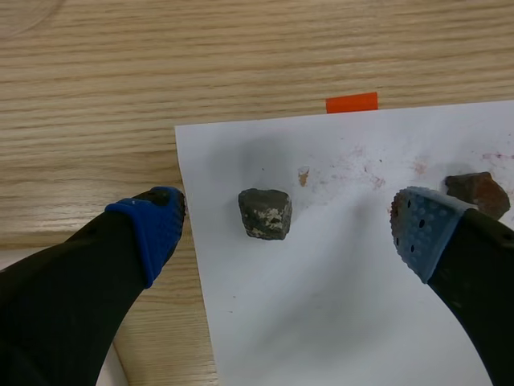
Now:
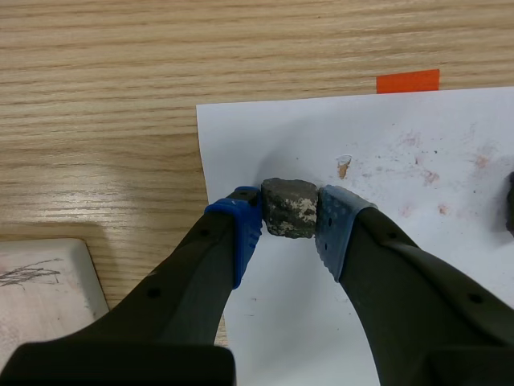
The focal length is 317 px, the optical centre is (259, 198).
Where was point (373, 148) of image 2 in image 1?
[328, 159]
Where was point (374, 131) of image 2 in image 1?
[327, 144]
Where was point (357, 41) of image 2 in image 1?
[307, 71]
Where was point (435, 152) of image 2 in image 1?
[380, 161]
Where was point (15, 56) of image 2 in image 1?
[18, 88]
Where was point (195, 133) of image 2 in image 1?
[174, 150]
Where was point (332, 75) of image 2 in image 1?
[288, 98]
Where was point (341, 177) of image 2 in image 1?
[302, 185]
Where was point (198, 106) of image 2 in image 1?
[176, 127]
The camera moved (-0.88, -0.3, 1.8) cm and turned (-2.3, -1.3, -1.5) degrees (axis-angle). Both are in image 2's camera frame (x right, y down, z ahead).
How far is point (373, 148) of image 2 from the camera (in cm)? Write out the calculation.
In image 1: (328, 159)
Lens distortion: small
Without the rotation = (328, 159) rotated by (2.3, 1.3, 1.5) degrees = (337, 148)
Disparity in x = 337 − 373 = -36 px
Pixels from centre = 337 − 259 = 78 px
Depth = (focal length × move right − pixels from centre × move ahead) / disparity = (317 × (-0.88) − 78 × 1.8) / (-36) = (-278.96 − 140.4) / (-36) = -419.36 / (-36) = 11.6 cm
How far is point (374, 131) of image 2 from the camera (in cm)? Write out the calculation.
In image 1: (327, 144)
Lens distortion: small
Without the rotation = (327, 144) rotated by (2.3, 1.3, 1.5) degrees = (337, 132)
Disparity in x = 337 − 374 = -37 px
Pixels from centre = 337 − 259 = 78 px
Depth = (focal length × move right − pixels from centre × move ahead) / disparity = (317 × (-0.88) − 78 × 1.8) / (-37) = (-278.96 − 140.4) / (-37) = -419.36 / (-37) = 11.3 cm
